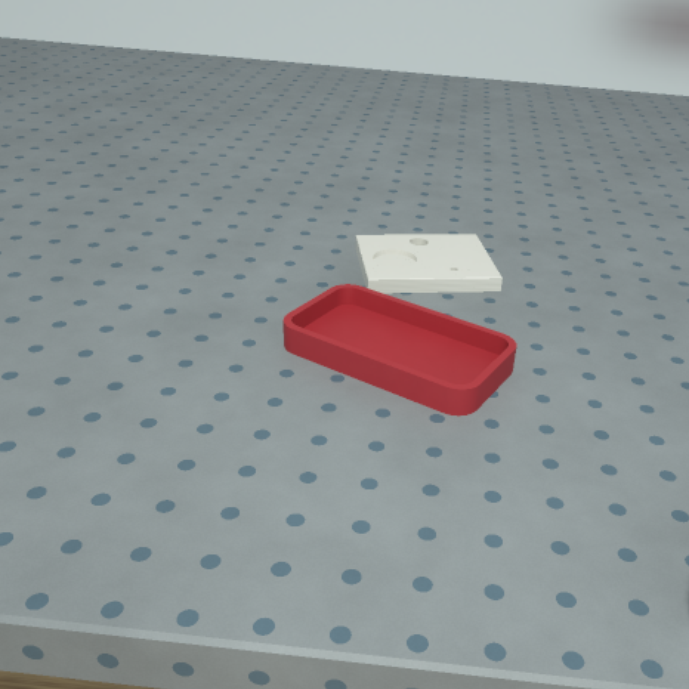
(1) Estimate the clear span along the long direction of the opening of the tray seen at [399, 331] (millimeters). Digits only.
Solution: 110
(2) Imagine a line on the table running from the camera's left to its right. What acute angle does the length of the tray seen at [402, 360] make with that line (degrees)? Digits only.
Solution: 35
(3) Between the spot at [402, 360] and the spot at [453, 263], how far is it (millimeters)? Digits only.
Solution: 120
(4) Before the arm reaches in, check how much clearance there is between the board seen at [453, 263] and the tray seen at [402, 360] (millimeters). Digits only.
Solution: 22
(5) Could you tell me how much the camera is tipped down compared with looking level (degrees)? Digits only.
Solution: 30
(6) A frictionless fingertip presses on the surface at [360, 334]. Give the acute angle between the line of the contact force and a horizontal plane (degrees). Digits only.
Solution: 90
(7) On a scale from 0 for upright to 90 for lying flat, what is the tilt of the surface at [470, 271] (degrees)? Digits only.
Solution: 88
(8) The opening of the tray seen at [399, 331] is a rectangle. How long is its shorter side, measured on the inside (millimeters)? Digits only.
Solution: 57
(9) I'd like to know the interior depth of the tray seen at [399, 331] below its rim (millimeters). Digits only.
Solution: 11
